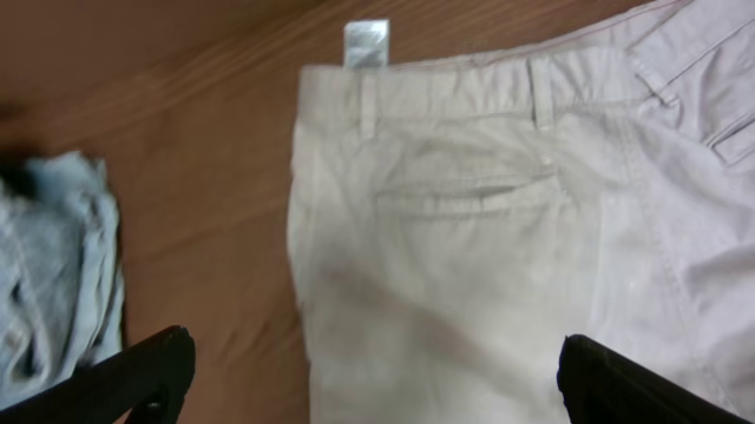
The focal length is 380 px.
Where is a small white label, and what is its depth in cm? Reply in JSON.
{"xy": [367, 44], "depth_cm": 33.3}
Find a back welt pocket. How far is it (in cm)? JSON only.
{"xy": [465, 193], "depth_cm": 31.6}
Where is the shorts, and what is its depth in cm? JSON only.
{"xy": [473, 259], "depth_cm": 31.2}
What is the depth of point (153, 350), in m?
0.080
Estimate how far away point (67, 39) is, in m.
0.282
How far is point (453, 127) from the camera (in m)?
0.320
